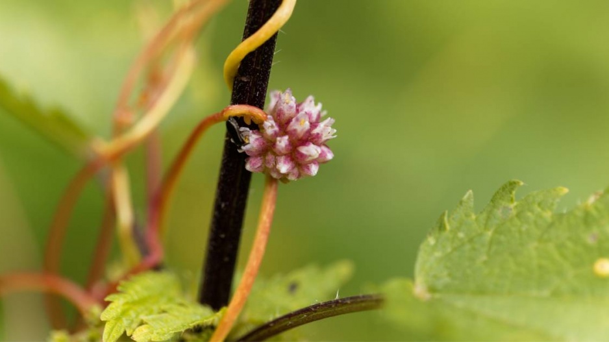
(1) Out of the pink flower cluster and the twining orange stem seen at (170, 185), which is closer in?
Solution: the pink flower cluster
